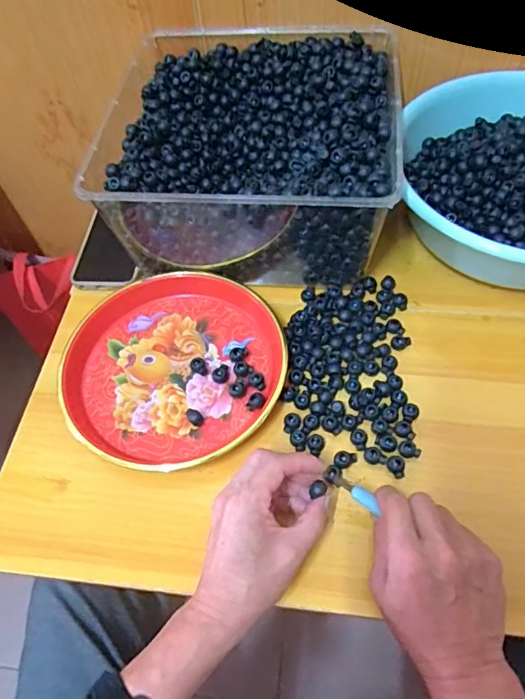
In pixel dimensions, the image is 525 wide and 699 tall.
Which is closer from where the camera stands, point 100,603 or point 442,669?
point 442,669

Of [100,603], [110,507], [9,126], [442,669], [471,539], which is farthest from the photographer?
[9,126]

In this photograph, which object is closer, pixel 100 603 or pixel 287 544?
pixel 287 544

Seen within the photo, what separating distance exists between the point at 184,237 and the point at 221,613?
0.326 m

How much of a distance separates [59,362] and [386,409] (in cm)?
31.9

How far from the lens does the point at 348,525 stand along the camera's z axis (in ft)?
1.398

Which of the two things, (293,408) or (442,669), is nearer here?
(442,669)

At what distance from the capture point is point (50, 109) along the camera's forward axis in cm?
65.9

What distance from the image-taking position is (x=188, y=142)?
550 millimetres

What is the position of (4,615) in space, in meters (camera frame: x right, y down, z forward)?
(-0.418, 0.432, 0.824)

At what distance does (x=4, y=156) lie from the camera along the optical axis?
0.764 meters

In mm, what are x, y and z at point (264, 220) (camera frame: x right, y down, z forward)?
(2, -118, 462)

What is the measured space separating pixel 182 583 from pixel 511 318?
401 millimetres

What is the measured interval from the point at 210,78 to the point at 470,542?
1.749 ft

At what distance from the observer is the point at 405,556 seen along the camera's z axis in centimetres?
35.2

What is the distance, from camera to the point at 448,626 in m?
0.341

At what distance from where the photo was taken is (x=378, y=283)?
54.0cm

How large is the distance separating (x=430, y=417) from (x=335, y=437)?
90mm

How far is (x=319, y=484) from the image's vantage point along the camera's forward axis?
41.2cm

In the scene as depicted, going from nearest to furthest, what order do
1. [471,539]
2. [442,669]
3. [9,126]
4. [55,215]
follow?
[442,669] < [471,539] < [9,126] < [55,215]

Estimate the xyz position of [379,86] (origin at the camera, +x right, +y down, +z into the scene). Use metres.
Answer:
(0.118, -0.266, 0.514)

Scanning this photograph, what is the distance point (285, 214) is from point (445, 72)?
29.2 centimetres

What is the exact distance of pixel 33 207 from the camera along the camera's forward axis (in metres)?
0.848
